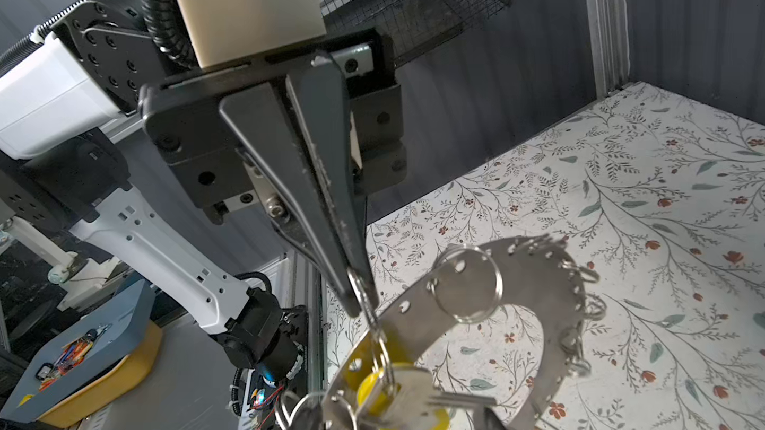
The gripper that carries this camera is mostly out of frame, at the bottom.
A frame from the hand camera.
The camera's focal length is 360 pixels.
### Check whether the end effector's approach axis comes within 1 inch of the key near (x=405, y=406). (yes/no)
Yes

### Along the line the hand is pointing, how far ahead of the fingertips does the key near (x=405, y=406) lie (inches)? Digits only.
0.6

